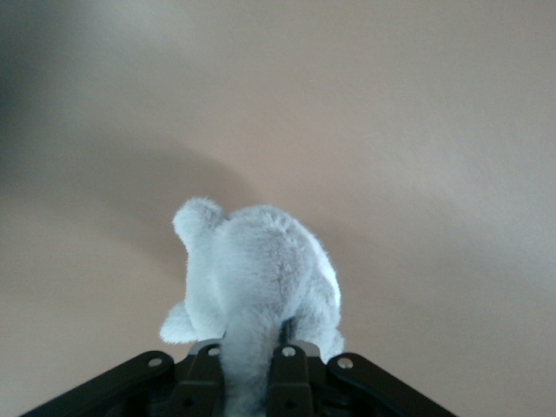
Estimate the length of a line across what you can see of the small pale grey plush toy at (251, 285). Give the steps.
Real size ≈ 10.1 cm
Edge pixels: (182, 342), (313, 236)
Size in pixels = sqrt((313 - 182)^2 + (342 - 236)^2) = 169 px
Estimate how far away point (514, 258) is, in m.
0.288
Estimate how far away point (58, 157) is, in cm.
26.3
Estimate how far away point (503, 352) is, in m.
0.315
